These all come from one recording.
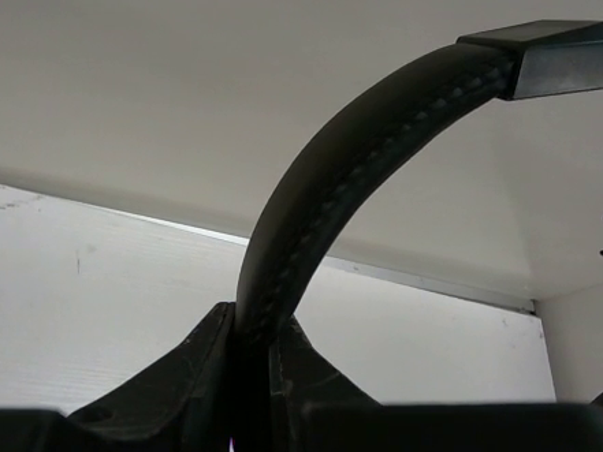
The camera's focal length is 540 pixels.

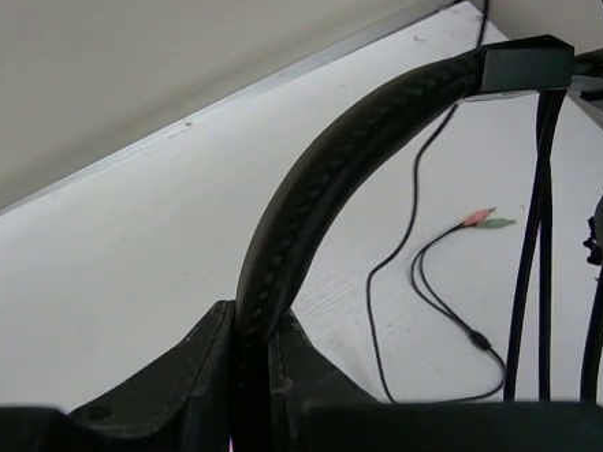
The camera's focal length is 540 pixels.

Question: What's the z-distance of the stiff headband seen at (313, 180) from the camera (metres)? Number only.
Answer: 0.119

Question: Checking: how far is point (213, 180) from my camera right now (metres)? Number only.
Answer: 0.548

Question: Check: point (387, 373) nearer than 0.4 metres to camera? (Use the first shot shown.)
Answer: no

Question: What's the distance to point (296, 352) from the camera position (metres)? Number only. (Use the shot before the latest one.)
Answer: 0.104

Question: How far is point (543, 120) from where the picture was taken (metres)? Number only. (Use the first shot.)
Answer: 0.491

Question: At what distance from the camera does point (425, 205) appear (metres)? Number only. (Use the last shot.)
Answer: 0.572

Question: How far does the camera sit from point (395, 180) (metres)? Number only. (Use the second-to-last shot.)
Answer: 0.581

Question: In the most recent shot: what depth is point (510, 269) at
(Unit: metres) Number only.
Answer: 0.551

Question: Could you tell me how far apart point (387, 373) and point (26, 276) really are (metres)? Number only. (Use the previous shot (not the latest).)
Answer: 0.462

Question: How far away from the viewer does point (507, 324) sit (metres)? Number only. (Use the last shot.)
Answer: 0.523

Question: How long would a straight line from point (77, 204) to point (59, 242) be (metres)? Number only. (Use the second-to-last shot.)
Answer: 0.047

